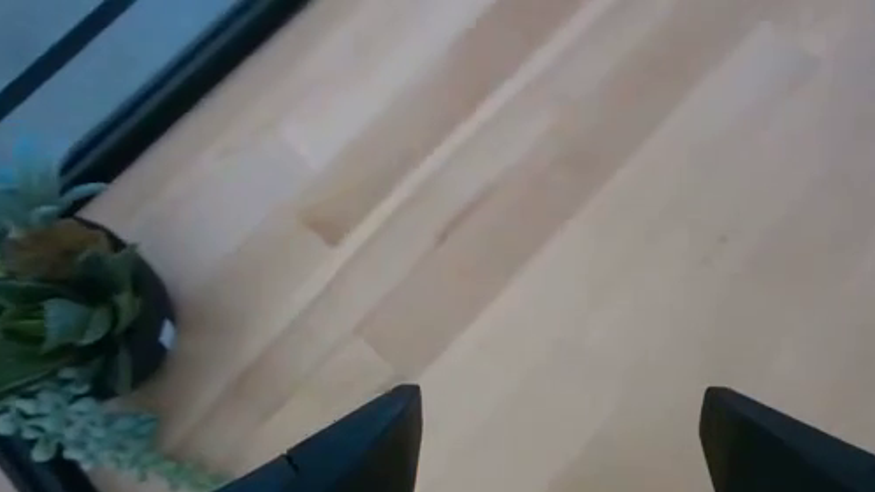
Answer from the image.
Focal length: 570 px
Is the potted plant sitting left or right of the fingertips?
left
How far forward along the tool axis does the potted plant sit relative to the gripper's fingertips?
around 12.8 centimetres
